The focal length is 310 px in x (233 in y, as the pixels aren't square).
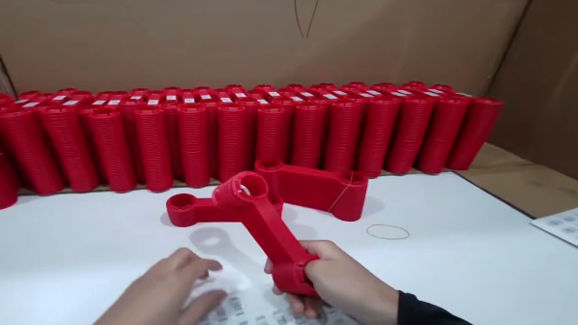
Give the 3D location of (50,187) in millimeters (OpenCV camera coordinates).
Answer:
(-372, 55, 449)

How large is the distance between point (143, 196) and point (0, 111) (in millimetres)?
255

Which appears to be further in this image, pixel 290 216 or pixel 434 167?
pixel 434 167

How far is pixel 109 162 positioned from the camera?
44.4 centimetres

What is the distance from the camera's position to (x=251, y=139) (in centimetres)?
48.6

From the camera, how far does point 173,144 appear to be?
1.512 feet

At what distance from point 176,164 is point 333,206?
9.93 inches

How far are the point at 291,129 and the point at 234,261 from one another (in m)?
0.259

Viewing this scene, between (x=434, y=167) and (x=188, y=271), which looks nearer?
(x=188, y=271)

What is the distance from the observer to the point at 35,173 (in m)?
0.427

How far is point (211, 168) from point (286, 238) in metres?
0.238

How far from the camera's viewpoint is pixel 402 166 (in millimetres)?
594

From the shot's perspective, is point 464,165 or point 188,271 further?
point 464,165

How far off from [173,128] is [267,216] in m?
0.252

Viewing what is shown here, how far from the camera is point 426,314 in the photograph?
26.1 centimetres

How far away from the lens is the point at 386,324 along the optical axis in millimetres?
262

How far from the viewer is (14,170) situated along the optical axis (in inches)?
16.89

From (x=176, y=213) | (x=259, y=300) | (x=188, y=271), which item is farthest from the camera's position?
(x=176, y=213)

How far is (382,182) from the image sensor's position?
0.578m

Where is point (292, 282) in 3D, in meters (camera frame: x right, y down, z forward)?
(0.001, 0.133, 0.287)

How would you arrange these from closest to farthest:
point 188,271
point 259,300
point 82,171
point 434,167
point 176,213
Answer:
point 188,271
point 259,300
point 176,213
point 82,171
point 434,167

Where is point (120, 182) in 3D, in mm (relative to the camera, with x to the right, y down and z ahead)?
(-269, 44, 473)

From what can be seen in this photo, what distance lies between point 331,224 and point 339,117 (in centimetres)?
21.1
